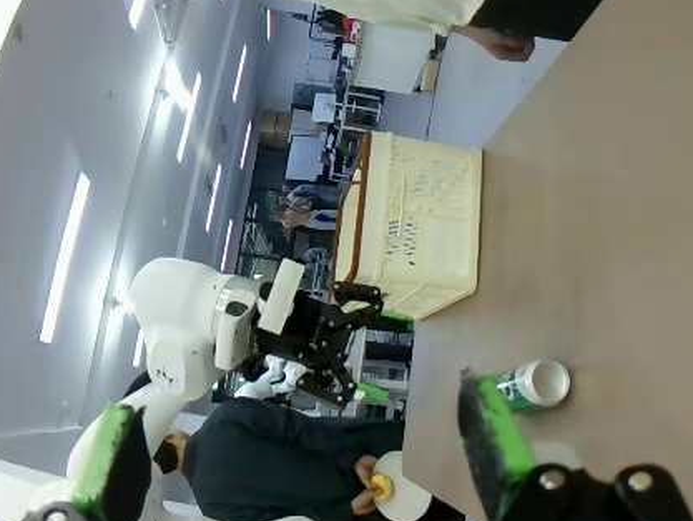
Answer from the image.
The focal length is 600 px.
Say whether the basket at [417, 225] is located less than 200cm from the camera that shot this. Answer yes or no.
yes
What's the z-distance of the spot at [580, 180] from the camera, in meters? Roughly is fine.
approx. 0.63m
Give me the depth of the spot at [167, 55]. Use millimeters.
approx. 4566mm
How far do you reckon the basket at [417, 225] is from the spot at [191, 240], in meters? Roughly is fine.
approx. 4.02m
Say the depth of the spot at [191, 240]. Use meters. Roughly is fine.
approx. 4.73m
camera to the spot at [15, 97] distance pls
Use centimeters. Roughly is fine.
approx. 260cm
